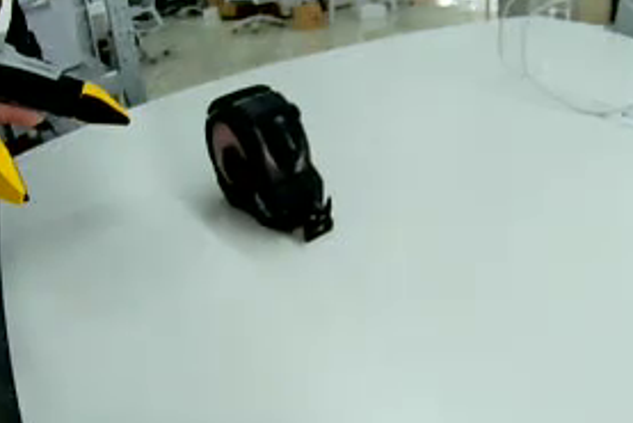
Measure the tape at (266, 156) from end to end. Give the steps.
Real size ~ 10.0 cm
Opposite edges: (239, 89), (287, 232)
Size in the image = sqrt((287 - 239)**2 + (232 - 89)**2) = 151 px
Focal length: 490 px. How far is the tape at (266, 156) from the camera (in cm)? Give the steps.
Distance = focal length * real size / size in the image = 490 * 10.0 / 151 = 32.5 cm
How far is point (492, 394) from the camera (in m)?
0.199
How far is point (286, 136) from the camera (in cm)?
29.5
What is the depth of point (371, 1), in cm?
458.8
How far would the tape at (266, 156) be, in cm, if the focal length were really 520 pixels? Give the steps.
Distance = focal length * real size / size in the image = 520 * 10.0 / 151 = 34.4 cm
